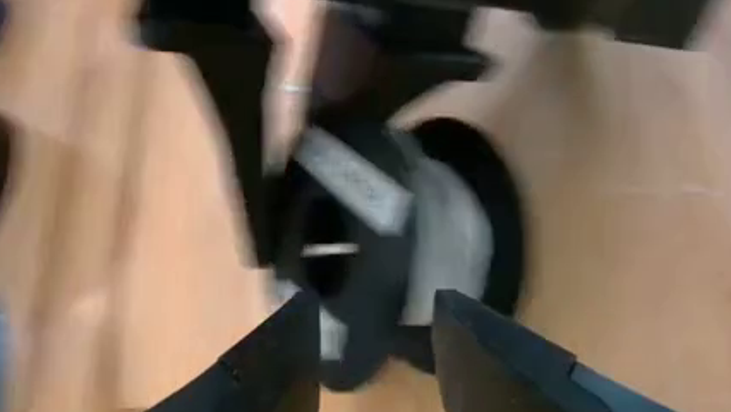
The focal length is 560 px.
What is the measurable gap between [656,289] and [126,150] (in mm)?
222

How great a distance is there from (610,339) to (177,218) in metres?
0.164

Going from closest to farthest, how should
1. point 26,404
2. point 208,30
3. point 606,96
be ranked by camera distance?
point 208,30 < point 606,96 < point 26,404

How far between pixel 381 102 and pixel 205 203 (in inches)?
4.44

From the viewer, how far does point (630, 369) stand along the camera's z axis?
0.472ft

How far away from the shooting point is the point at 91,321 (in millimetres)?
224

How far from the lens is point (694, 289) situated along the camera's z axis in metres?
0.145

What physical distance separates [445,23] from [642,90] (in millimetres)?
69

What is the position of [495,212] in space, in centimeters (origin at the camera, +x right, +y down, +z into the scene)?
(3.7, 0.2, 16.5)

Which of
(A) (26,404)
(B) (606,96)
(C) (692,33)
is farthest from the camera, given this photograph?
(A) (26,404)

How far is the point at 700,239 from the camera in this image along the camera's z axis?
5.86 inches

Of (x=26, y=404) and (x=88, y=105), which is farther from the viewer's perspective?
(x=88, y=105)

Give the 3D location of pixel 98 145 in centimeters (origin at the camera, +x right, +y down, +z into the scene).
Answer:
(-13.3, -3.0, 26.6)

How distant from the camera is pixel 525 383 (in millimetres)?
68

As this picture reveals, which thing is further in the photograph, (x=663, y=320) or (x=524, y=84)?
(x=524, y=84)

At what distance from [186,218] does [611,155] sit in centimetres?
15.6

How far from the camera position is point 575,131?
0.564 feet

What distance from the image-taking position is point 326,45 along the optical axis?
0.475ft

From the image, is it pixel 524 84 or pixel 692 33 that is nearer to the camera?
pixel 692 33

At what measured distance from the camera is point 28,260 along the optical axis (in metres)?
0.258

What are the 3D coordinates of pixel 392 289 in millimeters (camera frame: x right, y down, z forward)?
(6, 20, 134)

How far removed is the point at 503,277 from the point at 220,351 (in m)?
0.102

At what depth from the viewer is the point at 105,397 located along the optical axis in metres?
0.207
